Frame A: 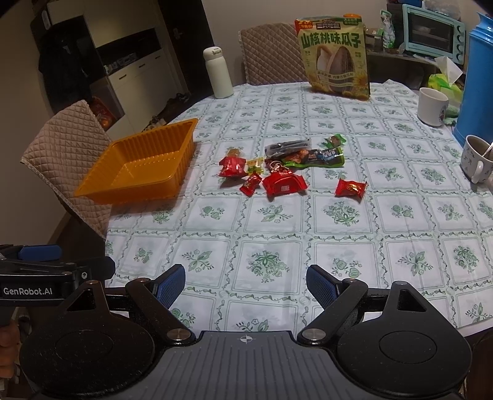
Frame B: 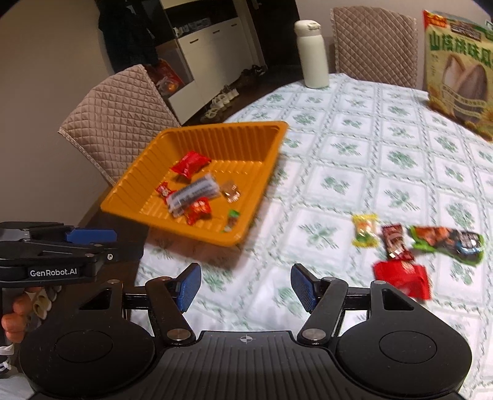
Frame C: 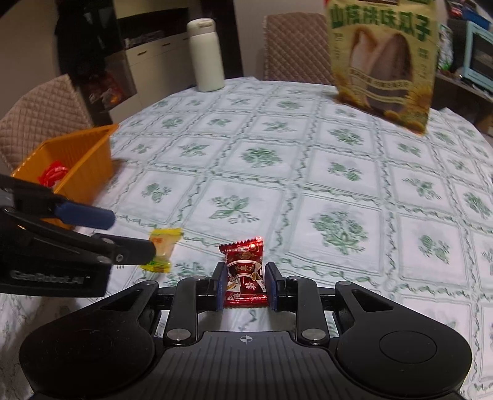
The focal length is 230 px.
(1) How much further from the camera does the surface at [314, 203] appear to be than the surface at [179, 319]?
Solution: I'd say 0.15 metres.
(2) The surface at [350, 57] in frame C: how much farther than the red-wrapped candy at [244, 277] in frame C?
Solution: Roughly 0.15 metres farther from the camera.
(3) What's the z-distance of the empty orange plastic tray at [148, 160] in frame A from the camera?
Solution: 0.54 metres.
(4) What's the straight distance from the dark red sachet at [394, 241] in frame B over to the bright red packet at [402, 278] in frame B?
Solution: It comes to 0.05 metres.
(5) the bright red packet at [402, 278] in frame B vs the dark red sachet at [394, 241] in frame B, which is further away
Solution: The dark red sachet, by depth.
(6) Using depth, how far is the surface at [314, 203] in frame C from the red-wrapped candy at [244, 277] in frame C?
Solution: Roughly 0.11 metres.
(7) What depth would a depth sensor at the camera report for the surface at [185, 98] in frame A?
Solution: I'd estimate 2.91 metres.
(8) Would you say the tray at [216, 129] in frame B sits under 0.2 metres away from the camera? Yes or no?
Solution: no
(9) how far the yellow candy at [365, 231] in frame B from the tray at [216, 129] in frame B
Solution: Looks like 0.29 metres.
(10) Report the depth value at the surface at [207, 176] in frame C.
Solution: Estimated at 0.26 metres.
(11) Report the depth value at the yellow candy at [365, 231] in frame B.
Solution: Close to 0.25 metres.
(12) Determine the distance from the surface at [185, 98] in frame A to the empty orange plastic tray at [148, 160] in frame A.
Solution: About 2.86 metres, straight-line.
